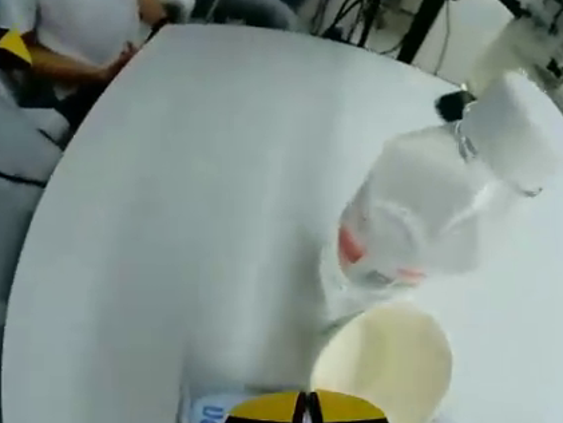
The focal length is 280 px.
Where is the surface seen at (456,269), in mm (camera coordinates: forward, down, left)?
(92, 20, -67)

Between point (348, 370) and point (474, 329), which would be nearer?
point (348, 370)

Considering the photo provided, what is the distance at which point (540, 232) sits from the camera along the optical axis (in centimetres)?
24.8

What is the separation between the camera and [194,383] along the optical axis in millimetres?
162

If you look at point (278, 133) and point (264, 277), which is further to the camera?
point (278, 133)

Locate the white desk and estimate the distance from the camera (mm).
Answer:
(181,190), 222 mm

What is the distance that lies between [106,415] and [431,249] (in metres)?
0.237

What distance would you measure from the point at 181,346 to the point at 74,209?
159 millimetres

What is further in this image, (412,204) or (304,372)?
(304,372)

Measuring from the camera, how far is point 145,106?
26.2 cm

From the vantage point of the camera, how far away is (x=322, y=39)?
34.1cm

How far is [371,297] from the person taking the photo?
0.140 meters

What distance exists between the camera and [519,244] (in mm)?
235

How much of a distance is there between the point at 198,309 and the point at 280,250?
0.073 metres

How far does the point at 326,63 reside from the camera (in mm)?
313

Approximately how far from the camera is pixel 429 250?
86 mm

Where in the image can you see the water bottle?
(431, 209)

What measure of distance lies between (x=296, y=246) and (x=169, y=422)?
163mm

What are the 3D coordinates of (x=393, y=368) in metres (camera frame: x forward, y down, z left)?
(0.103, 0.068, -0.049)
